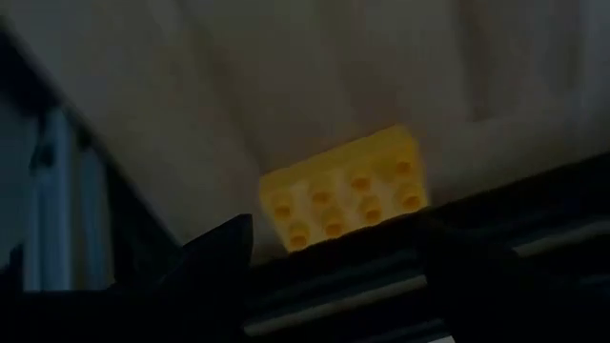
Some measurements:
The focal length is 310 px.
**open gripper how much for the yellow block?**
My estimate is 0.036 m.

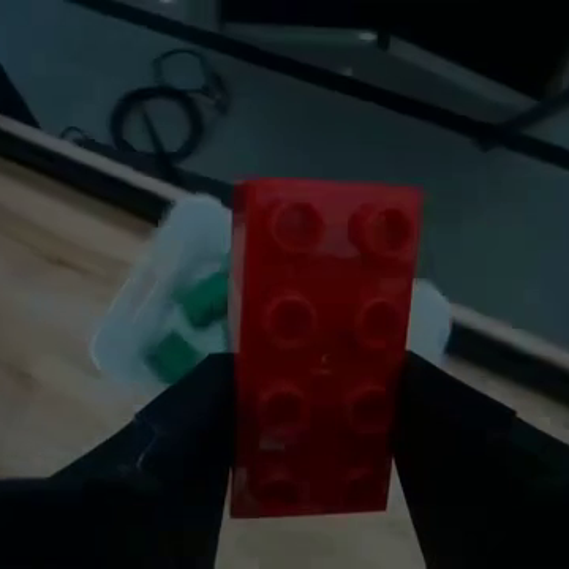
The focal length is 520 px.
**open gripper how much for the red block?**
My estimate is 0.031 m.

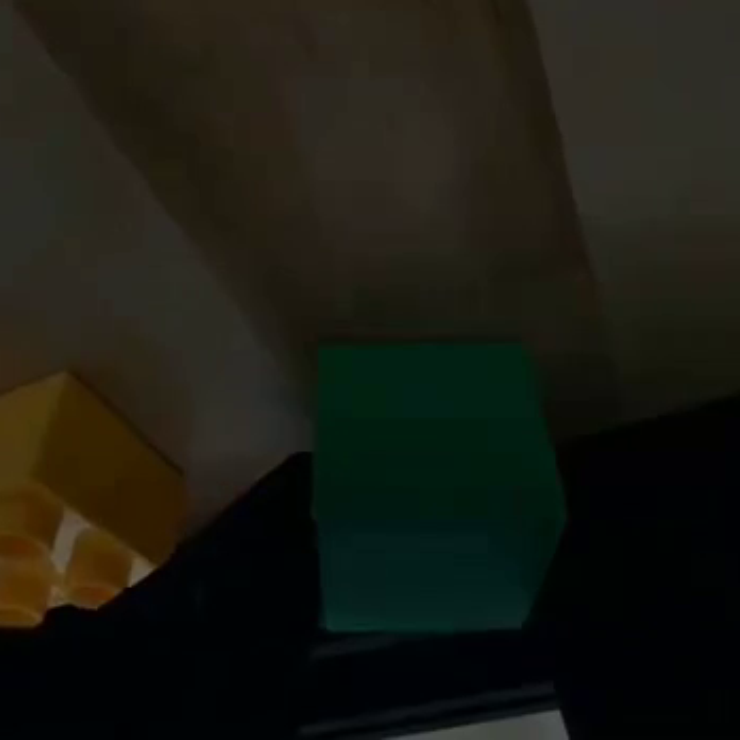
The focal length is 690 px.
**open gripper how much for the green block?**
My estimate is 0.030 m.

